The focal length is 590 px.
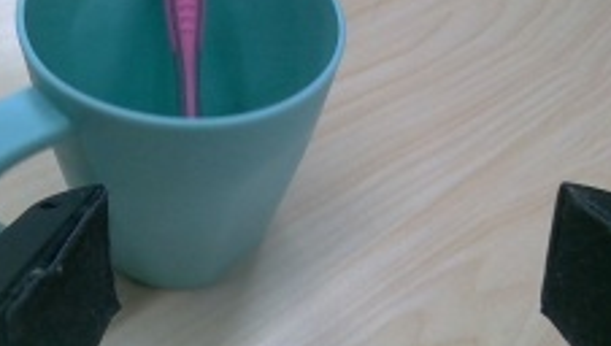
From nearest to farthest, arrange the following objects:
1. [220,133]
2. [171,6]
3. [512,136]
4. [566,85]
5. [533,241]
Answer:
[220,133]
[171,6]
[533,241]
[512,136]
[566,85]

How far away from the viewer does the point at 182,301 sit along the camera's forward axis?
0.21 m

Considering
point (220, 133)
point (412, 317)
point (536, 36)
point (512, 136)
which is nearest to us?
point (220, 133)

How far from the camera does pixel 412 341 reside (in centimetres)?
22.2

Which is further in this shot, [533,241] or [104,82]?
[533,241]

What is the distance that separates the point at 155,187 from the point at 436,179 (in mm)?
156

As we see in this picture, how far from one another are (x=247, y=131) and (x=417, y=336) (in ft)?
0.41

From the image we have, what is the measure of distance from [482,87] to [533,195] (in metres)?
0.07

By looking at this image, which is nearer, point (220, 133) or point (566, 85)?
point (220, 133)

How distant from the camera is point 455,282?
9.52 inches

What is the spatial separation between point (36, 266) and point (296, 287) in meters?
0.16

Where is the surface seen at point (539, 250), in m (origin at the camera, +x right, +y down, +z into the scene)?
(0.102, 0.034, 0.262)

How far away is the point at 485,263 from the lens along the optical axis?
0.825 ft

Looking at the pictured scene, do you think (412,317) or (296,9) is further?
(412,317)

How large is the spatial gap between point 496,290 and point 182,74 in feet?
0.50

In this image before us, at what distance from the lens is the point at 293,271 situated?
0.23 m

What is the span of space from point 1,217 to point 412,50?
225 millimetres

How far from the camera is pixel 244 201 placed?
0.567 ft

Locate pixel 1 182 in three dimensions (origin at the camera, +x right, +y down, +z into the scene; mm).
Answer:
(-120, 4, 225)

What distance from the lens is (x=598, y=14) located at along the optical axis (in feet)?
1.28

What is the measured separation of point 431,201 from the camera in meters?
0.27

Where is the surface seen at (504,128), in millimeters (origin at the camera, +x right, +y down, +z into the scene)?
(101, -23, 305)

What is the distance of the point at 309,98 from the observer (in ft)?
0.48
